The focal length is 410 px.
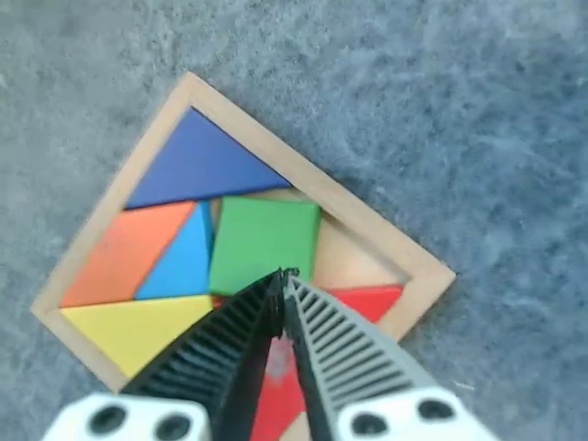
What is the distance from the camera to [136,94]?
0.555ft

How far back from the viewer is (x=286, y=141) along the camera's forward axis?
0.154 metres

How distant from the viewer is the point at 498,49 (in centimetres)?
13.2

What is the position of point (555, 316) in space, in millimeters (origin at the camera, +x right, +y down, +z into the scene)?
(83, 30, 133)

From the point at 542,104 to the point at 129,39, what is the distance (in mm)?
154

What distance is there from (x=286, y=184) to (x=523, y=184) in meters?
0.077

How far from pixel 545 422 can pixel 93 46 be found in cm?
21.9

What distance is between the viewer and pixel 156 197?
0.158 m

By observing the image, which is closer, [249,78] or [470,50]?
[470,50]

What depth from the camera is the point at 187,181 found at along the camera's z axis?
15.5 cm

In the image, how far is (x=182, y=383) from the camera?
0.085m

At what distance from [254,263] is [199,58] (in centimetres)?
8.2

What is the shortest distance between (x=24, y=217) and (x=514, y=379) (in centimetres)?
20.7

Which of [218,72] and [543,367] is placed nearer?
[543,367]

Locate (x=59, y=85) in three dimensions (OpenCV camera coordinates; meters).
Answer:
(-0.101, -0.058, 0.179)

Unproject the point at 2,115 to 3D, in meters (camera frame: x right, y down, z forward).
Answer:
(-0.131, -0.048, 0.187)

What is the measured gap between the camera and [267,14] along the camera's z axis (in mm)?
153

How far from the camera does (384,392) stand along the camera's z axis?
8.0 centimetres

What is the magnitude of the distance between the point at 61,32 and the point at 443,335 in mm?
196

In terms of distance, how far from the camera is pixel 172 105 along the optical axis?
0.157m

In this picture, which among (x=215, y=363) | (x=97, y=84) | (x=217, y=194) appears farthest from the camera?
(x=97, y=84)

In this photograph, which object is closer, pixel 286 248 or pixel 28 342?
pixel 286 248

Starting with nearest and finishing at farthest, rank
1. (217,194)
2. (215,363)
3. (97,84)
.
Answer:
(215,363) < (217,194) < (97,84)
